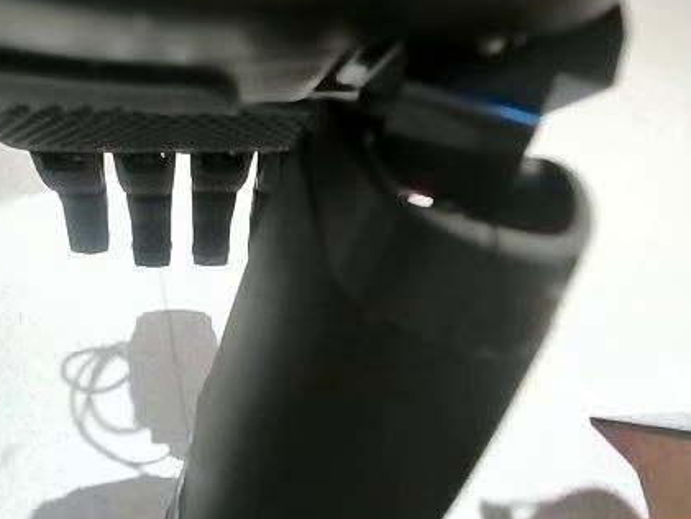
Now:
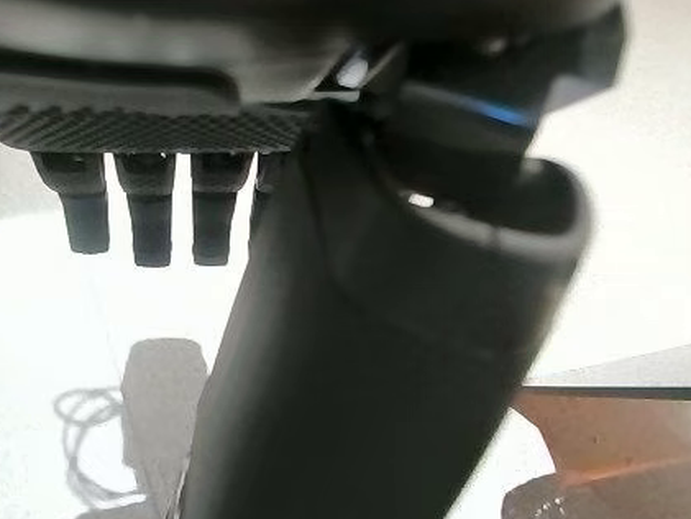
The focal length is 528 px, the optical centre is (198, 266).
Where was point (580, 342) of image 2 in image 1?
out of view
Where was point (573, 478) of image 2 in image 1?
out of view
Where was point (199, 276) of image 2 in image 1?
hidden
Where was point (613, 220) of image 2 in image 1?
out of view
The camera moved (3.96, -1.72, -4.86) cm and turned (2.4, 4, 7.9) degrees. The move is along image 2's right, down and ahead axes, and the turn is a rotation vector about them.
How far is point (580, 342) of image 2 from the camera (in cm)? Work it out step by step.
In image 1: out of view, so can't triangulate
Depth ≈ 60.1 cm
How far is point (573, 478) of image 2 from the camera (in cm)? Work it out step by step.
In image 1: out of view, so can't triangulate
Depth ≈ 55.5 cm
